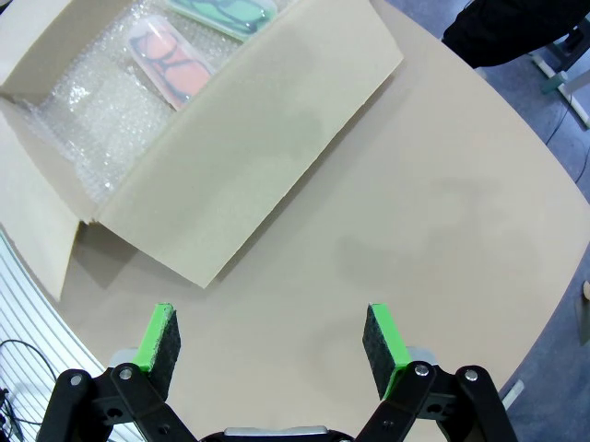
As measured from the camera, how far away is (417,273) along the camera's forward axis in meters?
0.349

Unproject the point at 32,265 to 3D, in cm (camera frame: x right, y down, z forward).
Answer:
(-29.1, 4.2, 28.6)

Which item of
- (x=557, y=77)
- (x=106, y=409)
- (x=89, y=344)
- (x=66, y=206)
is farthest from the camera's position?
(x=557, y=77)

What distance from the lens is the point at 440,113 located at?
35.9cm

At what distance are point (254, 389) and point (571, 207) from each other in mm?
482

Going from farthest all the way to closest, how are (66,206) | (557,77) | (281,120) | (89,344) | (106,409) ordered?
1. (557,77)
2. (89,344)
3. (281,120)
4. (66,206)
5. (106,409)

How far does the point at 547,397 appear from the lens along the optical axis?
117.7cm

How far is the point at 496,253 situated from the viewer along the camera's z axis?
1.149 ft

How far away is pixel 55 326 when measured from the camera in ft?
1.154

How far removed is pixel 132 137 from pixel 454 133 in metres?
0.382

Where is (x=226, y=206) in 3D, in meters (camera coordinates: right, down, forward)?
(-0.065, -0.019, 0.308)

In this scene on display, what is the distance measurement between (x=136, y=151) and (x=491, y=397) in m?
0.386

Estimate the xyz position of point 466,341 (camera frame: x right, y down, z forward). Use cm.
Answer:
(20.3, 13.5, 34.4)

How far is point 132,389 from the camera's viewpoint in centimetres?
7.8

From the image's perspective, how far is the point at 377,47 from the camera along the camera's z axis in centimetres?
32.4

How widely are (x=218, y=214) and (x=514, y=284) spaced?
358 millimetres

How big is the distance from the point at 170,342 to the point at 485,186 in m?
0.377

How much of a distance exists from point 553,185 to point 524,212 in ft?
0.240

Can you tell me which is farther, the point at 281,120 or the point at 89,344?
the point at 89,344

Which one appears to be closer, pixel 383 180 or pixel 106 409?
pixel 106 409

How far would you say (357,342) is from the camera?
34.5 centimetres

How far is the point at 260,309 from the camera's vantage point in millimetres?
347
